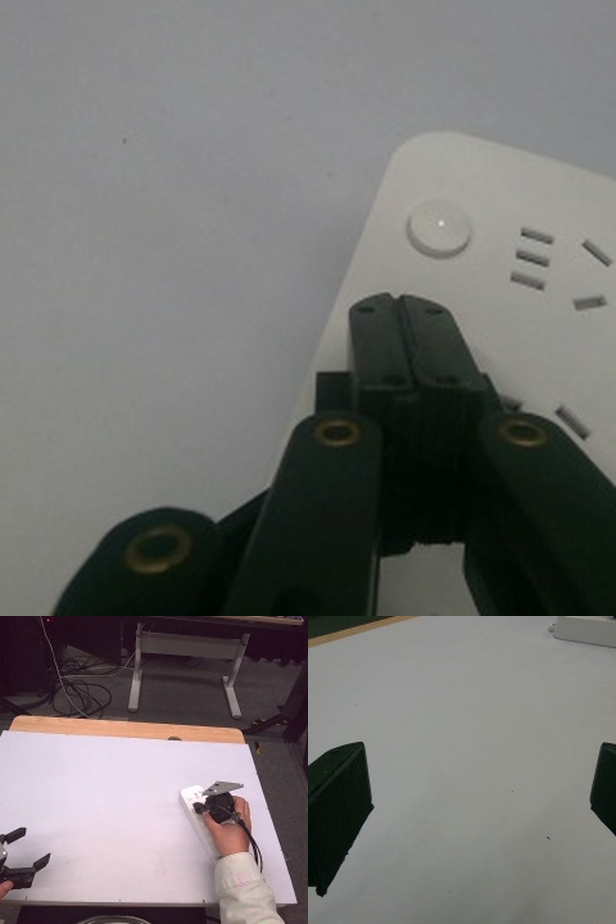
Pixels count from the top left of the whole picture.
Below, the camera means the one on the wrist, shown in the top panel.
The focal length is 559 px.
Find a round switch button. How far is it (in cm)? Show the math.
Position in the image: (437, 229)
Endpoints: (416, 206), (460, 250)
Span in the image = √((460 − 416)² + (250 − 206)²) = 62 px
Actual span ≈ 1.4 cm
Depth = focal length × actual span ÷ span in the image = 559 × 1.4 ÷ 62 = 12.6 cm
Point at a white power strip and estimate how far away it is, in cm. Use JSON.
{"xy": [545, 337], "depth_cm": 11.6}
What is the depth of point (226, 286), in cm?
14.8
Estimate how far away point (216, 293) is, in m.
0.147
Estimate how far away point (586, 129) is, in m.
0.181
